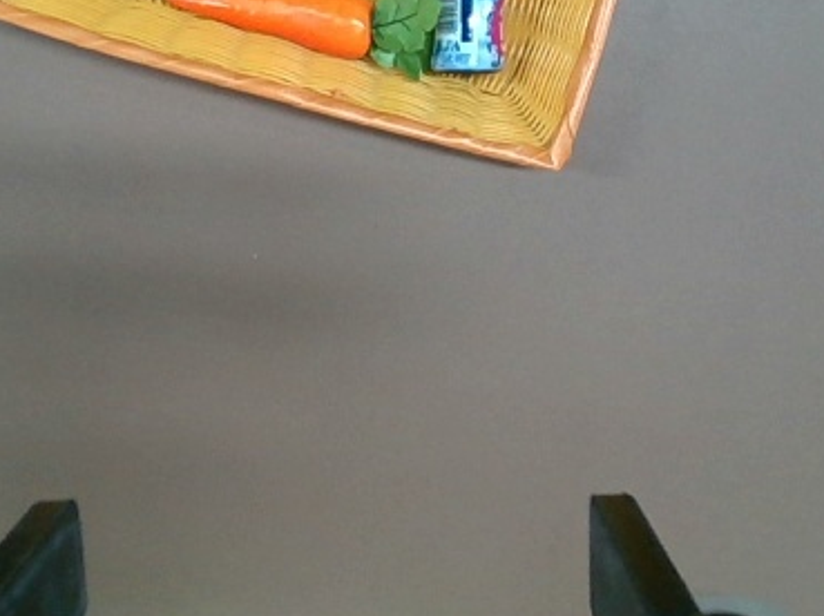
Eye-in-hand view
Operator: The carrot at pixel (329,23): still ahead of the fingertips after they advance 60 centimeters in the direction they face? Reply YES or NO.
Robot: NO
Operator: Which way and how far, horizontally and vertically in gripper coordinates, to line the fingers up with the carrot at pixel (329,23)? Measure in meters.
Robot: Move 0.029 meters left and 0.125 meters up.
